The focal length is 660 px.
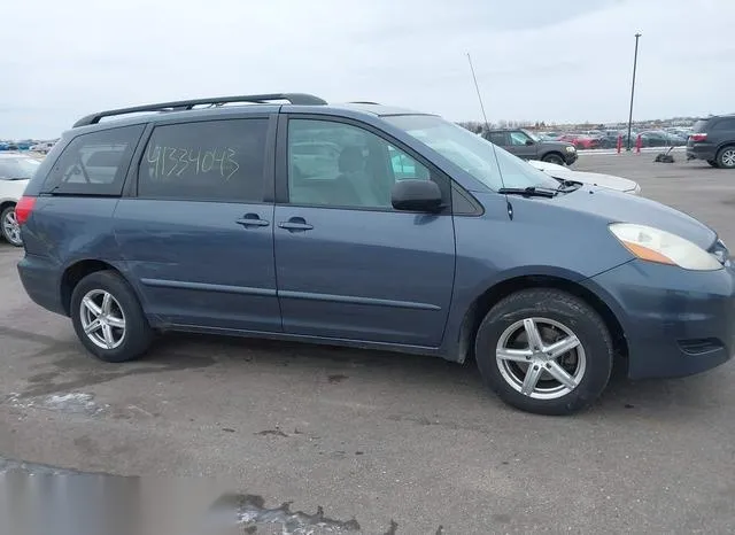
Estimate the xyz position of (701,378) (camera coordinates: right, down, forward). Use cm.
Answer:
(207, 69, 411)

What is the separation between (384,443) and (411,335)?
68 centimetres

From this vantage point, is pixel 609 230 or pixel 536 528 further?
pixel 609 230

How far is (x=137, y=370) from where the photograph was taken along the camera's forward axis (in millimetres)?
4703

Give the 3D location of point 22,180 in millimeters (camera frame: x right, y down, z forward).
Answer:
(-5788, -1454, 11102)

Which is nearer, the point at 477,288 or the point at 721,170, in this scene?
the point at 477,288

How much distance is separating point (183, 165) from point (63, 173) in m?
1.11

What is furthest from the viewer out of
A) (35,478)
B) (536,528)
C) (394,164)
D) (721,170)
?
(721,170)

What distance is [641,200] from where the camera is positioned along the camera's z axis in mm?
4305

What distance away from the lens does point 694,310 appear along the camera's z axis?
11.0 ft

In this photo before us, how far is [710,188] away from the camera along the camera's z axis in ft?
46.8

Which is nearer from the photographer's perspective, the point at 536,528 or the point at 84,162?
the point at 536,528

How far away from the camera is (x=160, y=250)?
14.4 feet

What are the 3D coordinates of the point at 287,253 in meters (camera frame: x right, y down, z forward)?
(-0.48, -0.09, 4.02)

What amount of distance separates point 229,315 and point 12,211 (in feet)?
26.7

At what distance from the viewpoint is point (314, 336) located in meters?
4.16

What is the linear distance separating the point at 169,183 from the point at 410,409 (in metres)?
2.19

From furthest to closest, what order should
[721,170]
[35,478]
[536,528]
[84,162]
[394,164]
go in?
[721,170] → [84,162] → [394,164] → [35,478] → [536,528]

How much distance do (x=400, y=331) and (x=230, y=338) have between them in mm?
1882

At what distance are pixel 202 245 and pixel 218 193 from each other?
1.15ft

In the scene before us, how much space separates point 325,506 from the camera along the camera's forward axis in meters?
2.94

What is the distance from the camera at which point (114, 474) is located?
3.29m

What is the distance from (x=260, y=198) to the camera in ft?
13.6
